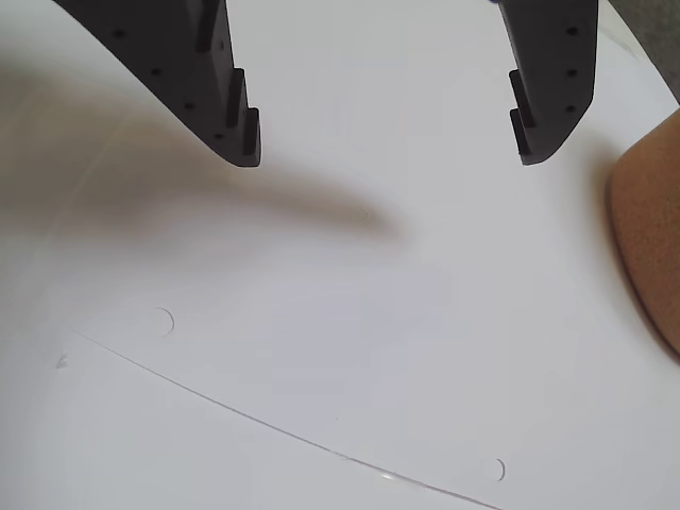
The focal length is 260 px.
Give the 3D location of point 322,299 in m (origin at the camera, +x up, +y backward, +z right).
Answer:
(-0.024, -0.143, -0.005)

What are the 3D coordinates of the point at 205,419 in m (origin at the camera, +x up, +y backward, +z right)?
(-0.069, -0.110, -0.053)

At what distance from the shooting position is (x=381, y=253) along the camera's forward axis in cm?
16.4

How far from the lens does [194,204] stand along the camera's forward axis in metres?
0.141

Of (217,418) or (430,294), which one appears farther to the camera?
(430,294)

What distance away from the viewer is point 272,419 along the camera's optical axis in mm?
117

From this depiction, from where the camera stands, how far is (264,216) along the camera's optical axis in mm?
150

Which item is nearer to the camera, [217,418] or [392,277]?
[217,418]

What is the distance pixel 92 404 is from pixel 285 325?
0.080 meters

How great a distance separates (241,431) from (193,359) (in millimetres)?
37

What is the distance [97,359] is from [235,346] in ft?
0.177

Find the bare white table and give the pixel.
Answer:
(351, 340)

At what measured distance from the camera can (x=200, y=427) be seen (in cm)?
10.8

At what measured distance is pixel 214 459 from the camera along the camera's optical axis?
0.347 ft

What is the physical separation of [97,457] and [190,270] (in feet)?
0.255

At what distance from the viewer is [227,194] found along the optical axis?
14.8 centimetres

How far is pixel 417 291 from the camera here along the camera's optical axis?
162 mm
